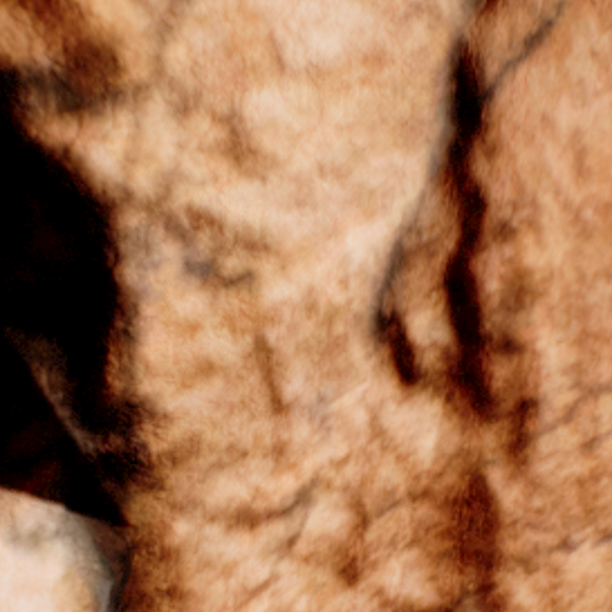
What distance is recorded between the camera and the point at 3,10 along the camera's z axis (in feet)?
6.26

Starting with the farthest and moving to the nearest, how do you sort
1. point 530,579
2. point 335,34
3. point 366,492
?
point 530,579 → point 366,492 → point 335,34

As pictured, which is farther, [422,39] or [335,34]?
[422,39]

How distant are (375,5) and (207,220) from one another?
936 millimetres

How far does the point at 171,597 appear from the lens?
2496 mm

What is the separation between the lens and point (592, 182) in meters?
3.55

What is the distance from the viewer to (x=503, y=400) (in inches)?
140

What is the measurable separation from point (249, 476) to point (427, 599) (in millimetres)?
1556

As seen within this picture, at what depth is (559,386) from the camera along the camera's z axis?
3726 millimetres

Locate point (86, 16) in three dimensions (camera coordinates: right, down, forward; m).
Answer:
(-0.59, -0.74, 2.04)

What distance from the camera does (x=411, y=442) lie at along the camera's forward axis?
3.28m

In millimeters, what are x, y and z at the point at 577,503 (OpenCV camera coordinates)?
(1510, 1128, 4001)

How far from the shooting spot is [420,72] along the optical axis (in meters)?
2.83

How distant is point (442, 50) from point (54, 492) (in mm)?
2097

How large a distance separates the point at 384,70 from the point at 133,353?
4.34 feet

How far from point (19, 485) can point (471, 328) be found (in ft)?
6.86

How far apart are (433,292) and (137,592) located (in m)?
1.72

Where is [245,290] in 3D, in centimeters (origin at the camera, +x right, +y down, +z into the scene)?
(-21, -3, 248)

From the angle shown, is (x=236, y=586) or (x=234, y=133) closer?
(x=234, y=133)

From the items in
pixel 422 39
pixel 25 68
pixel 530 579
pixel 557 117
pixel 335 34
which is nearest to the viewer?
pixel 25 68

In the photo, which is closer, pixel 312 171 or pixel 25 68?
pixel 25 68

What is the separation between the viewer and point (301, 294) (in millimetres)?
2641

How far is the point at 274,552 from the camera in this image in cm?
282
